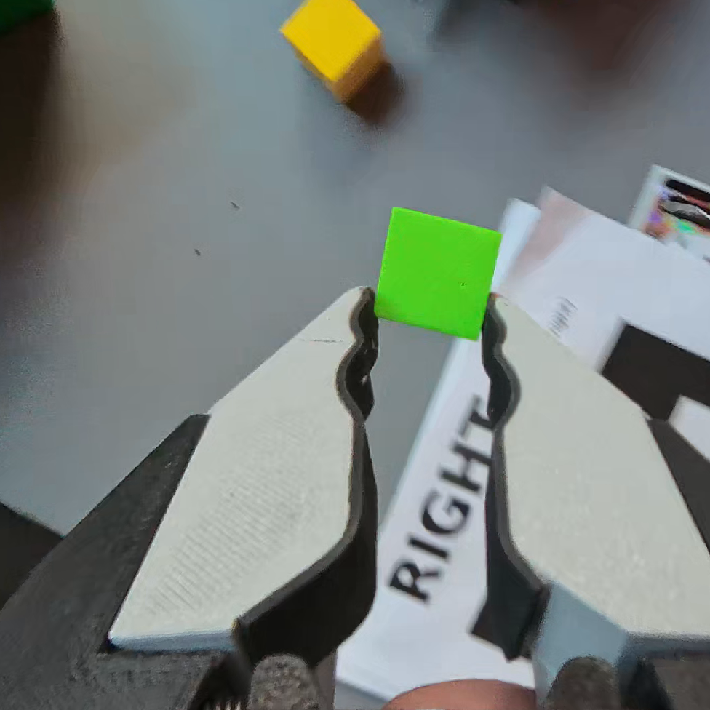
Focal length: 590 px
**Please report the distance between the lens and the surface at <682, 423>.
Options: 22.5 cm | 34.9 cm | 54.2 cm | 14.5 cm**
22.5 cm

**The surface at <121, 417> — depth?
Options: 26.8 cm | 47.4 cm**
26.8 cm

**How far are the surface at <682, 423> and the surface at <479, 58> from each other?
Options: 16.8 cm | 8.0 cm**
16.8 cm

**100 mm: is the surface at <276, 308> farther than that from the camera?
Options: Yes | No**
Yes

